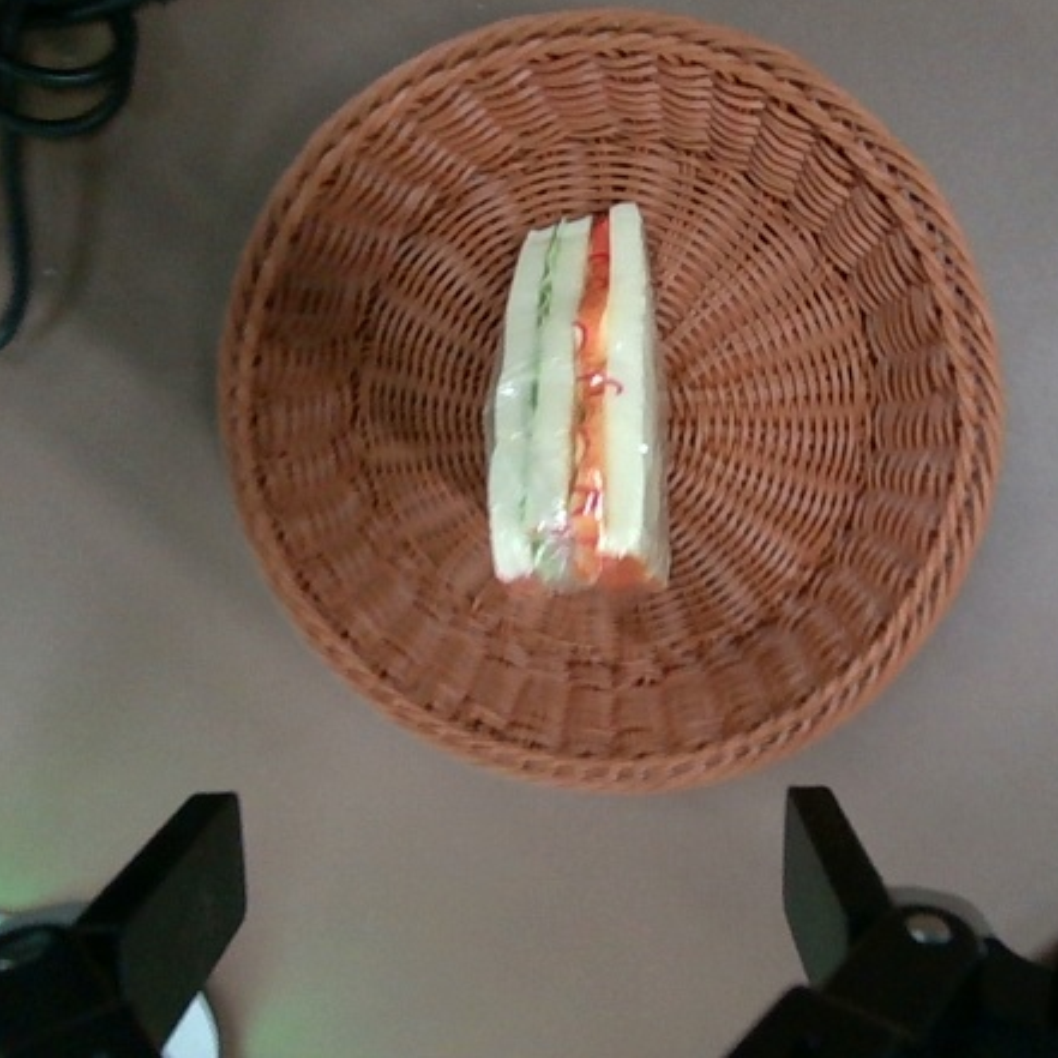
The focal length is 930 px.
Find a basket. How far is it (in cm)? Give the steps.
Position in the image: (869, 221)
Edges: (526, 16), (696, 780)
Size in pixels = √((696 - 526)² + (780 - 16)²) = 783 px
True size ≈ 29.0 cm
Distance from the camera = focal length × true size / size in pixels = 930 × 29.0 / 783 = 34.4 cm
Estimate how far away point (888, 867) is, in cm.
43.5
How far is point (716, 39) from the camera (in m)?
0.311
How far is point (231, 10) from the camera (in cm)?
37.6
